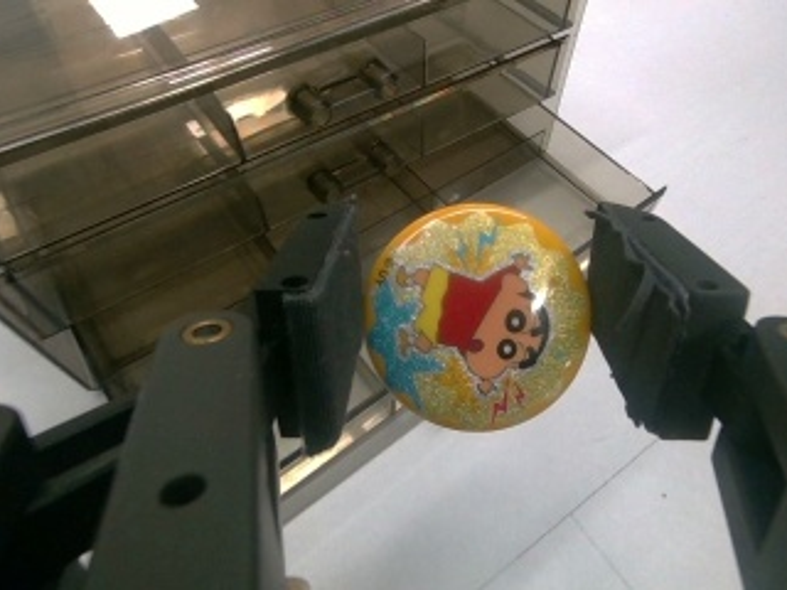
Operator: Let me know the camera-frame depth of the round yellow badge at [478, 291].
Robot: approx. 10.3 centimeters
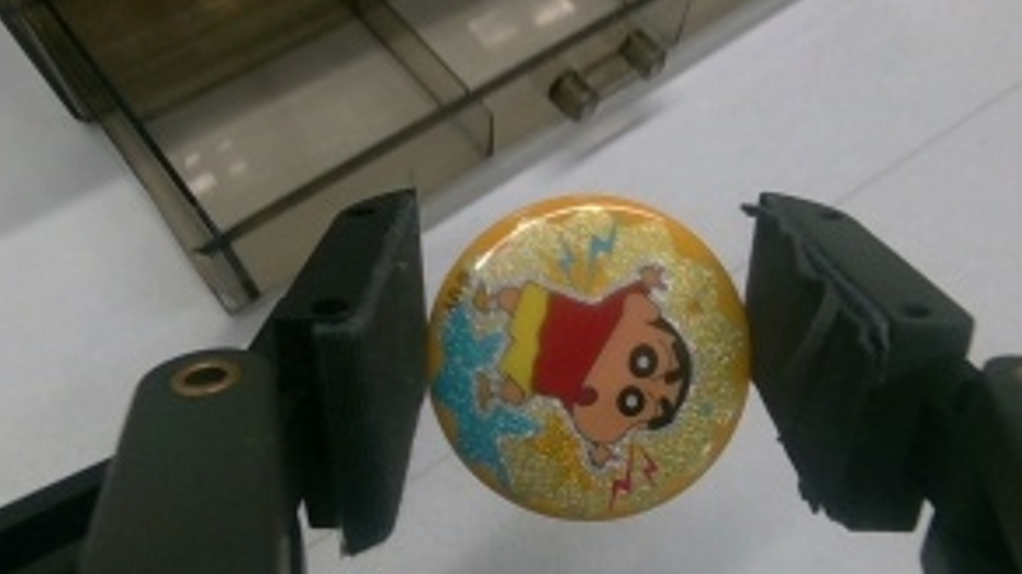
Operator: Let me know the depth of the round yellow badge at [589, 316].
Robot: approx. 10.4 centimeters
